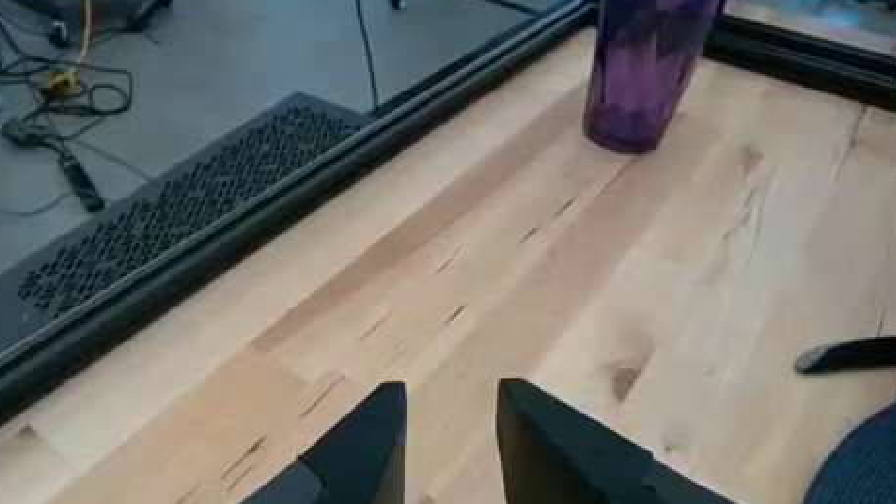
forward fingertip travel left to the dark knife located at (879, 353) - 221 millimetres
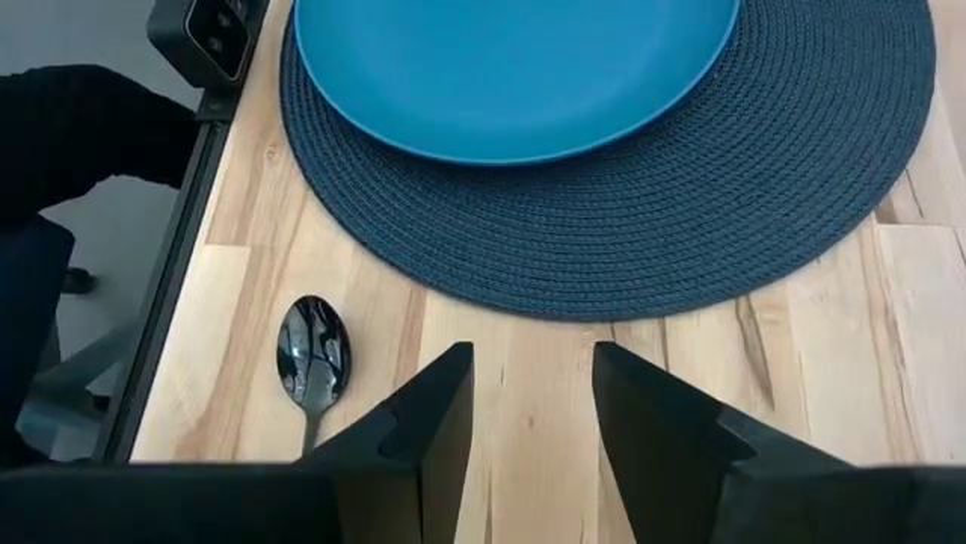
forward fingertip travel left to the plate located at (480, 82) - 219 millimetres
